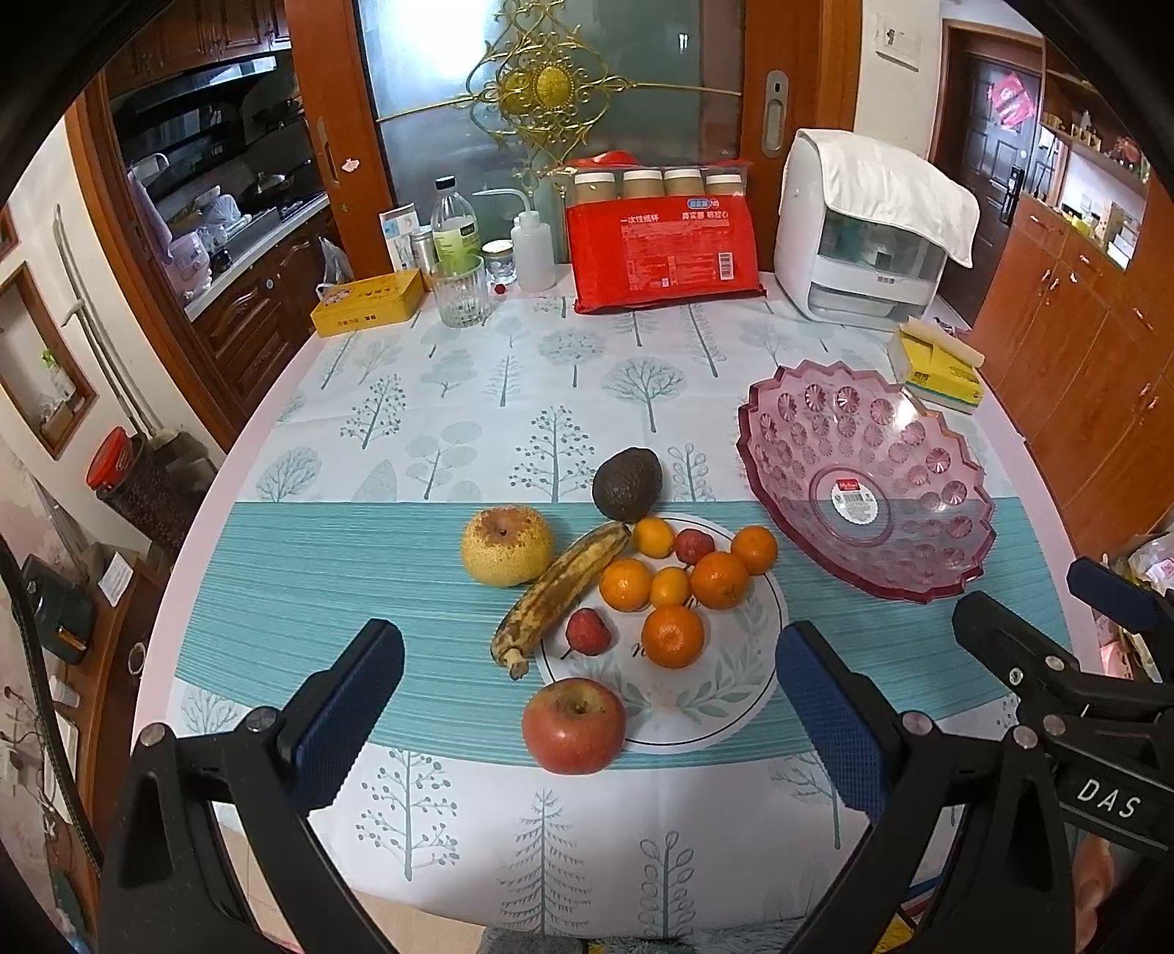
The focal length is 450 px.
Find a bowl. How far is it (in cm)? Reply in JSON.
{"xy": [862, 475], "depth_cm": 41.2}
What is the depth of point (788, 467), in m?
0.403
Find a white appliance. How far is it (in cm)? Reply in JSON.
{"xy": [845, 269], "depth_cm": 48.8}
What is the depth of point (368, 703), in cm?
8.9
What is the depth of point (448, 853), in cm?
23.6
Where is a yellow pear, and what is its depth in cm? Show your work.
Pixel: (507, 544)
Endpoints: (461, 546), (553, 546)
Span in the image = 553 - 461 = 92 px
Physical span ~ 7.0 cm
Depth = focal length * physical span / span in the image = 450 * 7.0 / 92 = 34.2 cm
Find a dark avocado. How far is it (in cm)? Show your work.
Pixel: (625, 488)
Endpoints: (620, 520), (634, 447)
Span in the image = sqrt((634 - 620)**2 + (520 - 447)**2) = 74 px
Physical span ~ 6.4 cm
Depth = focal length * physical span / span in the image = 450 * 6.4 / 74 = 38.9 cm
